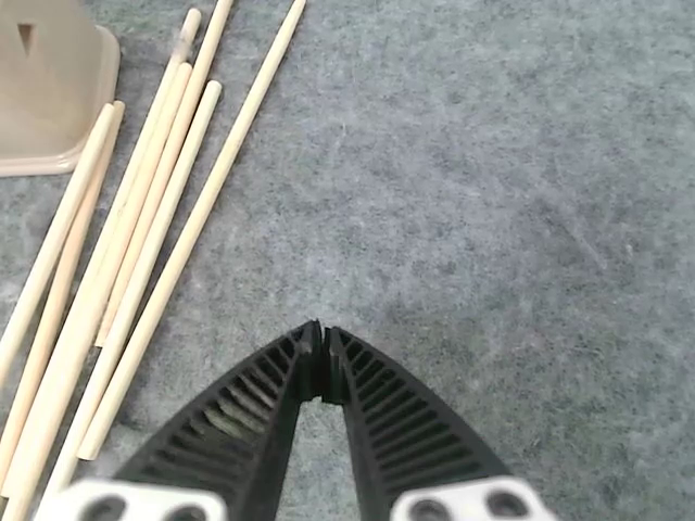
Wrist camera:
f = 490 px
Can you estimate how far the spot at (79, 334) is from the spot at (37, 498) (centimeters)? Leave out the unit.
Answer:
5.1
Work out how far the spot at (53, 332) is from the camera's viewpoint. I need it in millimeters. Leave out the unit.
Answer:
169
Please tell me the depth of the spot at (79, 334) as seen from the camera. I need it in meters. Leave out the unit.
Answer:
0.164
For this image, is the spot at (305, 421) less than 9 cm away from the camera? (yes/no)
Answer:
No
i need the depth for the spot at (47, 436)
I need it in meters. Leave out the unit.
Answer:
0.154
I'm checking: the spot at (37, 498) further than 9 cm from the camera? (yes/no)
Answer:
Yes
